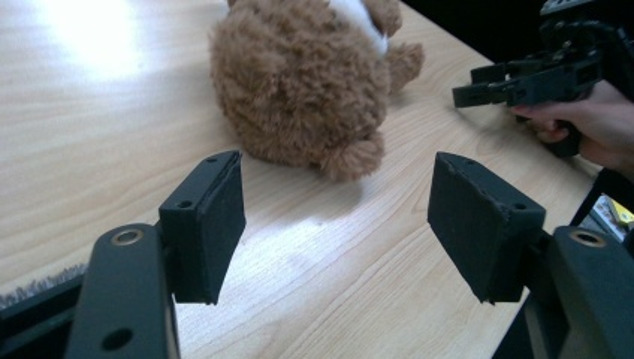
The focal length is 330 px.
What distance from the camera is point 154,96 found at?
27.6 cm

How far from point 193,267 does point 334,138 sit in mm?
169

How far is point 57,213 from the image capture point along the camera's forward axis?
0.634 ft

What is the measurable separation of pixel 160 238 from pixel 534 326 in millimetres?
85

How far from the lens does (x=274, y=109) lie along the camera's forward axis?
219mm

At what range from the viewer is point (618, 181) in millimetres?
364

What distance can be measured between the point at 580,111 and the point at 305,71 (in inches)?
11.91

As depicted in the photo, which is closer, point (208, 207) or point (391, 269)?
point (208, 207)

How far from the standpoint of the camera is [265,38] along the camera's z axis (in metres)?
0.198

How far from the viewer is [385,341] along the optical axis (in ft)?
0.633

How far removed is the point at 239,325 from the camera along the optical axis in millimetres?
179

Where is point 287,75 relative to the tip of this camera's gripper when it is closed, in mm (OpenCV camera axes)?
(-23, -61, 97)

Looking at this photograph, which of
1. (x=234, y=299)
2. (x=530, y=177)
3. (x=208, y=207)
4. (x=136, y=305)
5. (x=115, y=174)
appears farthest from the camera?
(x=530, y=177)

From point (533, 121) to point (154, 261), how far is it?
433 mm

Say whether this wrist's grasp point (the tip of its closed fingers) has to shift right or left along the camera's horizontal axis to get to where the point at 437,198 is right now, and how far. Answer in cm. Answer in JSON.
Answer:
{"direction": "right", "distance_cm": 3.4}

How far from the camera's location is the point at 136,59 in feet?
0.985

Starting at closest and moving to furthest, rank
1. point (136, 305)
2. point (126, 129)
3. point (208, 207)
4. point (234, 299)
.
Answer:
1. point (136, 305)
2. point (208, 207)
3. point (234, 299)
4. point (126, 129)

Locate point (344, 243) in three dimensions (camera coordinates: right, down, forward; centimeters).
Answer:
(1.9, 4.5, 23.0)

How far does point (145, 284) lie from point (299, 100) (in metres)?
0.171

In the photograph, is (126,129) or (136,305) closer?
(136,305)

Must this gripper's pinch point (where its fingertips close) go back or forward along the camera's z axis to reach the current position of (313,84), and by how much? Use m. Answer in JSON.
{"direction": "forward", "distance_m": 0.100}

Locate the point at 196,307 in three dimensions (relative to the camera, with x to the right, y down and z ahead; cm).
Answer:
(-6.7, 7.1, 18.0)

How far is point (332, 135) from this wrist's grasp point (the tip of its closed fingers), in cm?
12.7

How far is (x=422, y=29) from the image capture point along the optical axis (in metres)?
0.525

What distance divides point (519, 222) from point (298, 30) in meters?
0.172

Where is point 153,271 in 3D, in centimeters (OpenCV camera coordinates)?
(-3.1, 1.7, 6.1)
